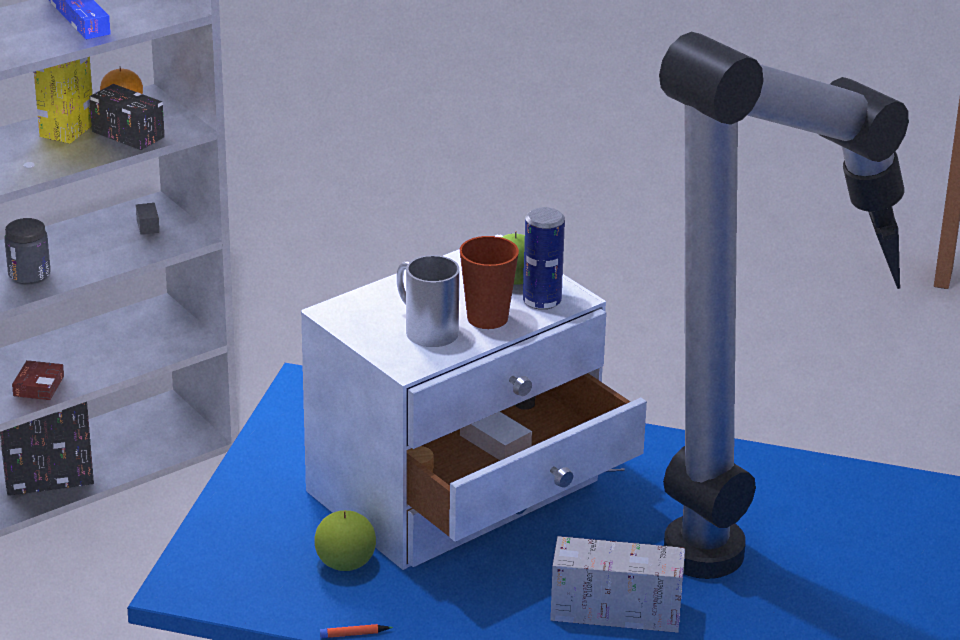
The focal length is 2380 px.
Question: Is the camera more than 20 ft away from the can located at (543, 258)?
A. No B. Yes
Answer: A.

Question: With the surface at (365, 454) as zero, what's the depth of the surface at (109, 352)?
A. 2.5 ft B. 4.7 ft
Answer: B.

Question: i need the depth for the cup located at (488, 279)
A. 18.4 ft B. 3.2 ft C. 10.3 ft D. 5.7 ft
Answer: C.

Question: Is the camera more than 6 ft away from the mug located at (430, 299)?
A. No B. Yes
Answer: B.

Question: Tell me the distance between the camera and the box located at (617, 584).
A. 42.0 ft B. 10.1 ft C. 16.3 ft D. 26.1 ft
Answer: B.

